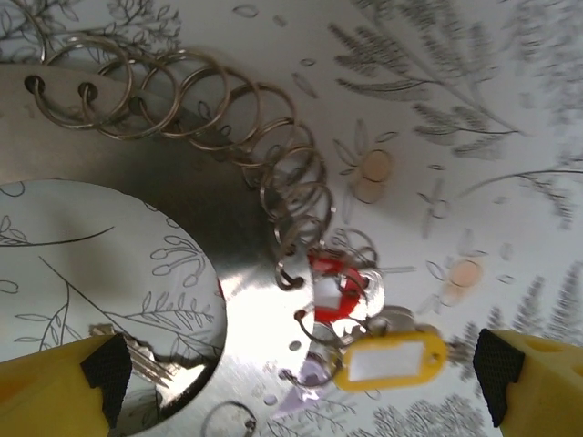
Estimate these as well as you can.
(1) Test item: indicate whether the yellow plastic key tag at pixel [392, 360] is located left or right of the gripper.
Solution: The yellow plastic key tag at pixel [392, 360]? right.
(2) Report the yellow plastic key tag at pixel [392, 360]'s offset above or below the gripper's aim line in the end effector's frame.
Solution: It's 4.0 cm down in the gripper's frame.
